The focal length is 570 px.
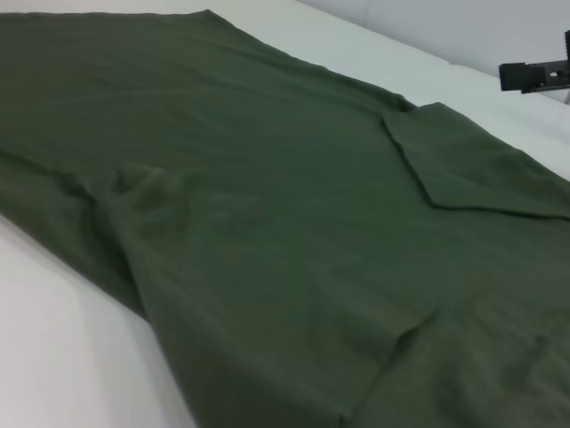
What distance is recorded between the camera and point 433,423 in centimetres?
25.3

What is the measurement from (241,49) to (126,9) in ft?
0.62

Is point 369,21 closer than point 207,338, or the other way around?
point 207,338

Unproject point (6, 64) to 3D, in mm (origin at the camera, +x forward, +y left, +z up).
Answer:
(519, 253, 136)

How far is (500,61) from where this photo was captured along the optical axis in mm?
920

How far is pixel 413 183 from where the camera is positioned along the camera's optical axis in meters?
0.47

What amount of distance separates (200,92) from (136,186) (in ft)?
0.69

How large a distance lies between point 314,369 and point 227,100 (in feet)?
1.17

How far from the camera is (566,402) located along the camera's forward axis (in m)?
0.28

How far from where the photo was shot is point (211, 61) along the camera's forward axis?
662 mm

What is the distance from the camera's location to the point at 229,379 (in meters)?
0.24

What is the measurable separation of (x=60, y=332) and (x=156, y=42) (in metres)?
0.50

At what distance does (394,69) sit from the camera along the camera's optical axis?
2.719 ft

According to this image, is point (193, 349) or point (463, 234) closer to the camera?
point (193, 349)

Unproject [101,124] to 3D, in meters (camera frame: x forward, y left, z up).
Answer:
(0.451, 0.145, 0.071)

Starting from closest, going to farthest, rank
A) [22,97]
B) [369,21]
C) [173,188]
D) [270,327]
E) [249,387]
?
[249,387], [270,327], [173,188], [22,97], [369,21]

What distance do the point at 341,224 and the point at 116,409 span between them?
0.21 meters

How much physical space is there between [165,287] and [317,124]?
11.84 inches

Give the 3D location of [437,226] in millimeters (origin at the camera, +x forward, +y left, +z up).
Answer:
(418, -111, -9)

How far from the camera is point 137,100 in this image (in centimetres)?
51.0

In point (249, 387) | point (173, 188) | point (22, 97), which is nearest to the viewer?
point (249, 387)

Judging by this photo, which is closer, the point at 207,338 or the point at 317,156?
the point at 207,338

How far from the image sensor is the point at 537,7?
86.4 cm
